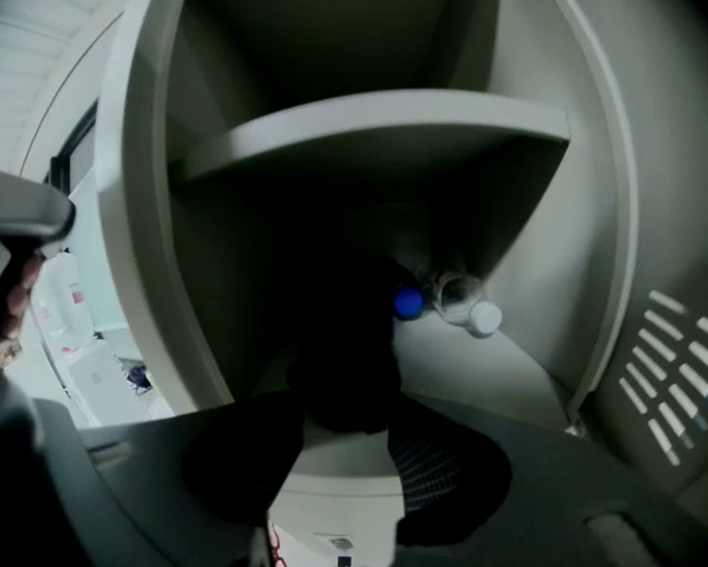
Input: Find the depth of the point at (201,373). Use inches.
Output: Approx. 3.6 inches.
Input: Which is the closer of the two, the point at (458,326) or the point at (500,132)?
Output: The point at (500,132).
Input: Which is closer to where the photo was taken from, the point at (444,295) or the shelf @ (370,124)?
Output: The shelf @ (370,124).
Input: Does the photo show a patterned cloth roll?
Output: No.
